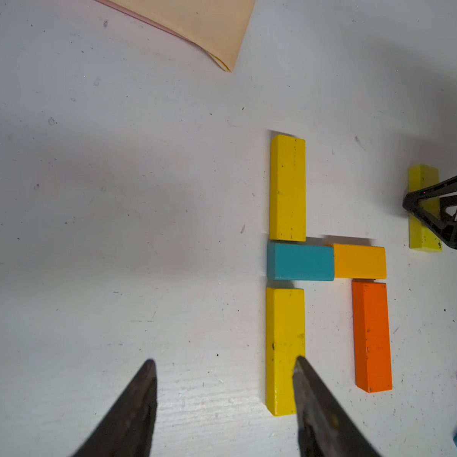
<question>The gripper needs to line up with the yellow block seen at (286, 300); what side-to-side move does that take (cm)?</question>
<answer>right 5.3</answer>
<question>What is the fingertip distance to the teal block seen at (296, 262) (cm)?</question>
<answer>14.2</answer>
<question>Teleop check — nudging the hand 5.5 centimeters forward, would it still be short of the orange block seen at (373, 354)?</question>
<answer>Yes</answer>
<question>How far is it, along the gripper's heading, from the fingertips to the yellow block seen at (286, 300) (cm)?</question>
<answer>10.1</answer>
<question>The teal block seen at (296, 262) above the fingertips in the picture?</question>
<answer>Yes</answer>
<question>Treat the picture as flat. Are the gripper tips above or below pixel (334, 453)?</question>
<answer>Above</answer>
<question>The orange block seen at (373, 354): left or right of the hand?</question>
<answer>right</answer>
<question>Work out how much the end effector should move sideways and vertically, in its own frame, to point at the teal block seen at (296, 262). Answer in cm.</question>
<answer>right 6.4, down 3.9</answer>
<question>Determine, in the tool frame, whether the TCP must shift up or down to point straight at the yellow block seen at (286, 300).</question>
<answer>down</answer>
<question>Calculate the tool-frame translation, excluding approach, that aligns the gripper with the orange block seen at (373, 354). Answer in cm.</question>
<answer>right 13.6, down 11.6</answer>
